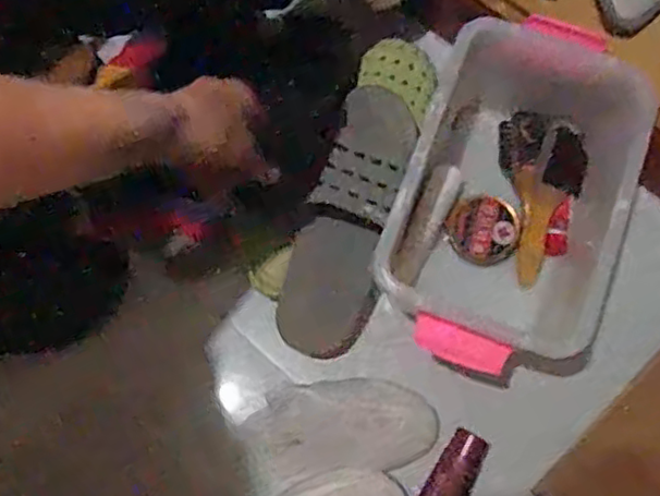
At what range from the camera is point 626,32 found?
0.642 m

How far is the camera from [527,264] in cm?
68.9

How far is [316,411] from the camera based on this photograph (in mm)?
635

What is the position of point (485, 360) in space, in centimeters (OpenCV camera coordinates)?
(12.6, 9.1, 57.5)

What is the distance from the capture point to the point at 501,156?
2.264 ft

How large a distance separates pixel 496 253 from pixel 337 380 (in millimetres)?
201

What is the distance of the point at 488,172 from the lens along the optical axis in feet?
2.284

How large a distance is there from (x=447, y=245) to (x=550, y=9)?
24.5 centimetres

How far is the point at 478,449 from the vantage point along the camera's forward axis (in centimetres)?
62.8

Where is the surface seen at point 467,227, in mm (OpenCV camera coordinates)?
(137, -21, 705)

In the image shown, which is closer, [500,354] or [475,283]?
[500,354]

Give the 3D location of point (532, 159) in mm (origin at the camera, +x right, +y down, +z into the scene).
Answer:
(196, -86, 683)

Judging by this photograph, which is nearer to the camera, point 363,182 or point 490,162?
point 363,182

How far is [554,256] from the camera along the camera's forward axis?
681mm

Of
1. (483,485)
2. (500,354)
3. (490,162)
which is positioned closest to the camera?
(500,354)

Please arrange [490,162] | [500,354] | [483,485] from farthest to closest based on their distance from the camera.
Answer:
[490,162]
[483,485]
[500,354]

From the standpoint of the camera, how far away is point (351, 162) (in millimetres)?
625

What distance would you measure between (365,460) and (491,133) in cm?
32.9

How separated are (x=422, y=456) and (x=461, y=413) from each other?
52 millimetres

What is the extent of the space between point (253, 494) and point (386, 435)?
0.413ft

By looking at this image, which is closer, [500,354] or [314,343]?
[500,354]

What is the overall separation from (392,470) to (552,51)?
16.11 inches

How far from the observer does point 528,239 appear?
0.689 metres
